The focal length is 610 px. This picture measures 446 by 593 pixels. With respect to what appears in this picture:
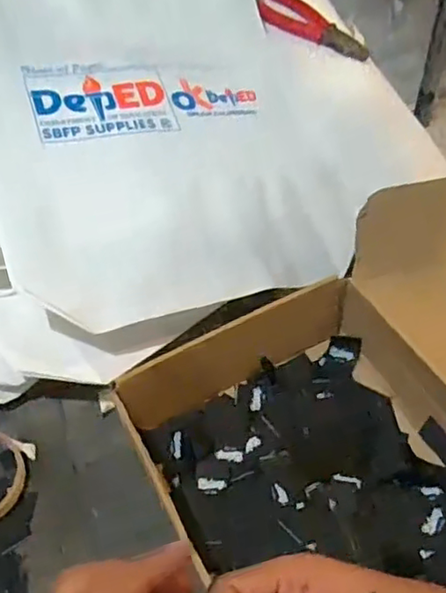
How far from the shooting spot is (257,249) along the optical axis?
0.534 m

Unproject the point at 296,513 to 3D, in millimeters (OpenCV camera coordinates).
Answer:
(52, 156, 423)

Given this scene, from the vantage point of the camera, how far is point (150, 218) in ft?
1.755

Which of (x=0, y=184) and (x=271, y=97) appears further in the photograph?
(x=271, y=97)

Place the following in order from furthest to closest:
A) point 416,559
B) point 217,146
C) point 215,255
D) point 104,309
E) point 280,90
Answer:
point 280,90
point 217,146
point 215,255
point 104,309
point 416,559

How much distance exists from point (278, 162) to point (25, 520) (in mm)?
392

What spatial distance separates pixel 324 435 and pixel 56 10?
19.35 inches

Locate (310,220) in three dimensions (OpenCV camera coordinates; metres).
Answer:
(0.081, -0.070, 0.573)

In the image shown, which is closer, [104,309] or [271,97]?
[104,309]

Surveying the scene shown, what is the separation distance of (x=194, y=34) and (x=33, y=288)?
344 millimetres

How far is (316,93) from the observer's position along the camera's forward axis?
2.182 ft

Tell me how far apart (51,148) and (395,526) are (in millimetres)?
418

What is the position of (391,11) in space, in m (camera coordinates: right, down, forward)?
(0.349, -0.587, 1.320)

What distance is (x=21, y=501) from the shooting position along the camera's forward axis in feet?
1.512

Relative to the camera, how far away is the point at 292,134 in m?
0.629

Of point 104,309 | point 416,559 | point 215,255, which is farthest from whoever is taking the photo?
point 215,255

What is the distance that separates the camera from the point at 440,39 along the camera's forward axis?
113.8 centimetres

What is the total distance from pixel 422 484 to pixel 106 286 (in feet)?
0.939

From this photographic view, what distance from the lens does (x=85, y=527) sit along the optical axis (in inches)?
17.48

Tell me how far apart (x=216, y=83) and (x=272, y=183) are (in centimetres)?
12.9

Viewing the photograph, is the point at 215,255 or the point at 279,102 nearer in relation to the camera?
the point at 215,255

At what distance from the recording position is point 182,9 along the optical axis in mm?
673

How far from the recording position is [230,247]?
533 millimetres
